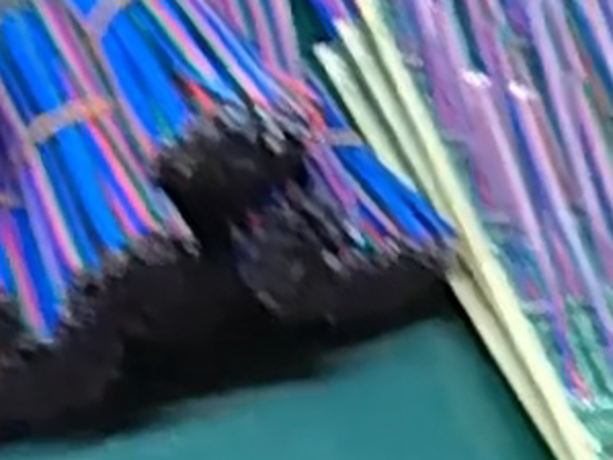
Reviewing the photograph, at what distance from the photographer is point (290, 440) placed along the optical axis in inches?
15.78

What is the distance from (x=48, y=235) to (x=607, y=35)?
0.187 metres

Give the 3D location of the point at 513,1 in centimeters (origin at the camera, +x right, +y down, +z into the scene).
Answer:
(6.4, -7.1, 46.1)

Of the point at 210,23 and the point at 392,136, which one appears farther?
the point at 392,136

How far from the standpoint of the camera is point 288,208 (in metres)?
0.381

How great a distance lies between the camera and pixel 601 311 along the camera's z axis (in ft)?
1.310

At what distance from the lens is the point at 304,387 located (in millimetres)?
419

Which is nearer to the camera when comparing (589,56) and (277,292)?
(277,292)

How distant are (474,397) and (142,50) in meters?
0.136

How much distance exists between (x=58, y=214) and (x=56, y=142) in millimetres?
24

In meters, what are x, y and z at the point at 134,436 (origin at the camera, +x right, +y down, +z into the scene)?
(-0.047, 0.056, 0.397)

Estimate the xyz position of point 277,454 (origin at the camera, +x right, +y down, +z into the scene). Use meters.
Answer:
(-0.008, 0.061, 0.396)

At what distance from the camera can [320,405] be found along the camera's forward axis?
413mm

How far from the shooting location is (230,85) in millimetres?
363

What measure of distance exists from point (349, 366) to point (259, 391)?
2.8 centimetres

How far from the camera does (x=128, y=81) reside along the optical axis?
0.377 meters

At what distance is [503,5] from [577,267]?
9.8 centimetres

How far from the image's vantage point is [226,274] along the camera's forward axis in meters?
0.389

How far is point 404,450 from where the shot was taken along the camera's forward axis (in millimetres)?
403

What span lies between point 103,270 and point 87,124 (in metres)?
0.047

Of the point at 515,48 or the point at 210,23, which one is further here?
the point at 515,48
